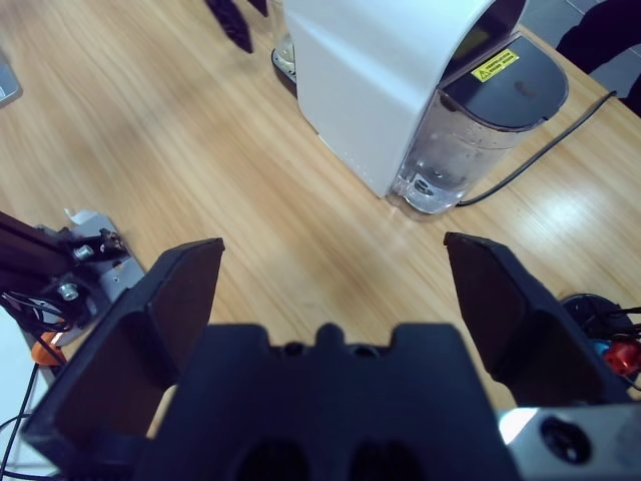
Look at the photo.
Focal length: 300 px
Checking: how far is the yellow sticker at column 496, row 65 from point column 68, row 83?
21.0 inches
Camera-wise, point column 299, row 338 or the yellow sticker at column 496, row 65, which is closer?
the yellow sticker at column 496, row 65
Where along the depth axis is point column 329, row 63, counting from the camera?
11.3 inches
Tell me the distance between point column 52, row 99 and point column 329, row 63.
15.6 inches
whats closer to the camera point column 415, row 157 or point column 68, row 83
point column 415, row 157
How far are point column 299, row 338 and point column 422, row 231 from each other?
7.5 inches
What's the camera's distance to point column 52, row 99?
15.6 inches
How much distance separates the camera from point column 422, row 231?
14.2 inches
